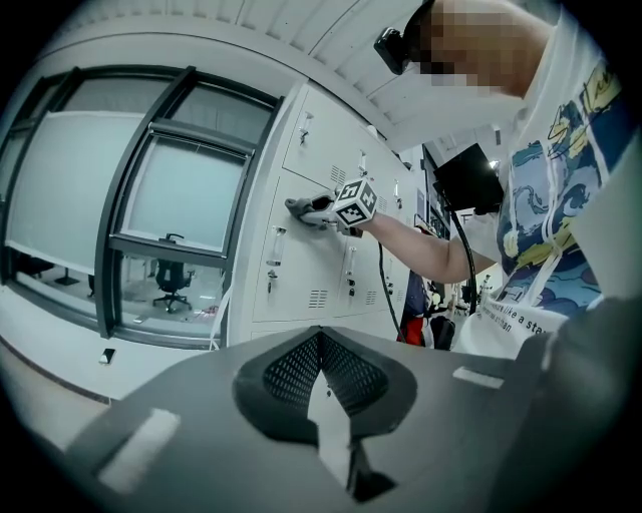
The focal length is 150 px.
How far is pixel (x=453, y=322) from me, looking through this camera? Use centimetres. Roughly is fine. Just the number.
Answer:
133
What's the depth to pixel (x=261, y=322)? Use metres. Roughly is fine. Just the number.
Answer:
0.39
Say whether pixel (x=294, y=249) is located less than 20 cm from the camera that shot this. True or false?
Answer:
false
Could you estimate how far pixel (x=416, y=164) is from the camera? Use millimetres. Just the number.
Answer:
2090
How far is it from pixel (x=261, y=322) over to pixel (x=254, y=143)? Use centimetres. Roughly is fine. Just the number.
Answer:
126
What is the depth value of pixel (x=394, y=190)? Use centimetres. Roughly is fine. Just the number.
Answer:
76
